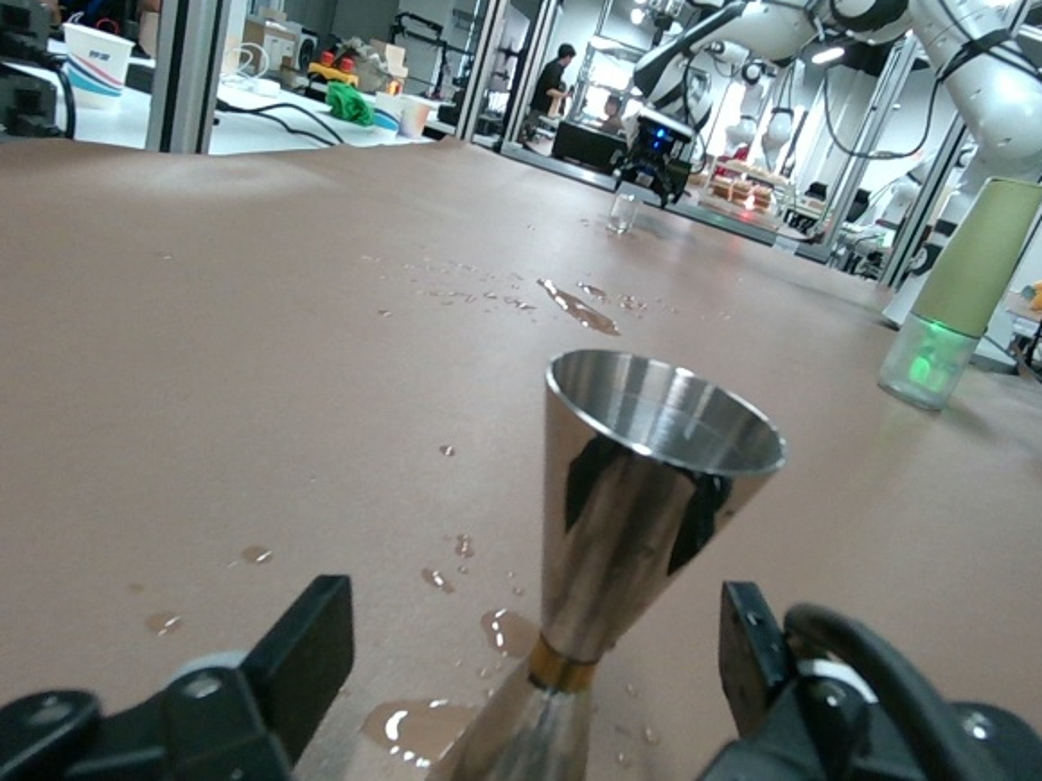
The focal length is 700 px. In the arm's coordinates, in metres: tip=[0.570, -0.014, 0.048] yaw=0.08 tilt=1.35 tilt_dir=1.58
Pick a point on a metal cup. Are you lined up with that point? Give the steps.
Metal cup: pixel (620, 548)
Going straight down, the gripper lands at: (536, 621)
Offset right in the image: about 0.006 m
Offset up in the image: about -0.030 m, ignoring height (the point only appears above the landing spot because of the viewpoint)
Image right, in the arm's axes = (cos(yaw), sin(yaw)) = (cos(0.08), sin(0.08)) = (0.997, 0.080)
Image up, in the arm's axes = (-sin(yaw), cos(yaw)) = (-0.080, 0.997)
Move = offset right * image right + offset up * image up = 0.006 * (0.997, 0.080) + (-0.030) * (-0.080, 0.997) = (0.008, -0.029) m
Goal = tip + move = (0.570, -0.014) + (0.008, -0.029) = (0.578, -0.043) m
Length of the move = sqrt(0.008^2 + (-0.029)^2) = 0.030 m
Lined up (within 0.02 m)? 0.030 >= 0.02, so no
